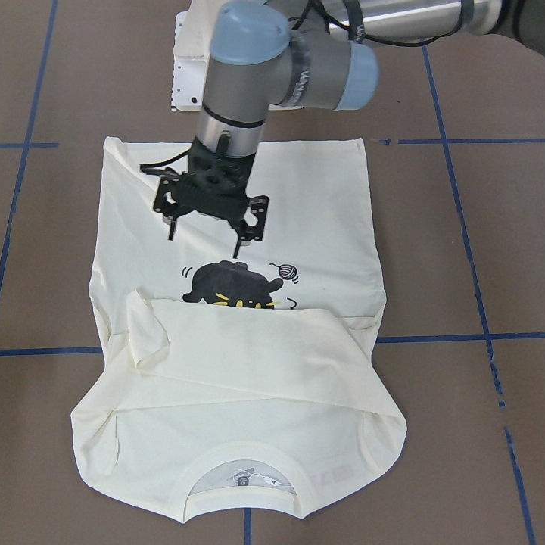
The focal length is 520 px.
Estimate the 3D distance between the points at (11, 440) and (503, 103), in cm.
108.0
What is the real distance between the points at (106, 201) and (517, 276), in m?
0.73
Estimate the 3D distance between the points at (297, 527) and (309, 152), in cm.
64.7
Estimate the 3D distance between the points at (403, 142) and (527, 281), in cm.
34.7
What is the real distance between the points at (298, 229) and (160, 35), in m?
0.55
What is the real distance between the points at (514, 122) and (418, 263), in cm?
39.9
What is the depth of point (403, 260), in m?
0.91
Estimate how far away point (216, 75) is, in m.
0.55
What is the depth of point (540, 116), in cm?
106.5
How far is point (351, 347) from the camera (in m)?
0.81
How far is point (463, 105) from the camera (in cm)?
106.5
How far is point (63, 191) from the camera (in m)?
0.93
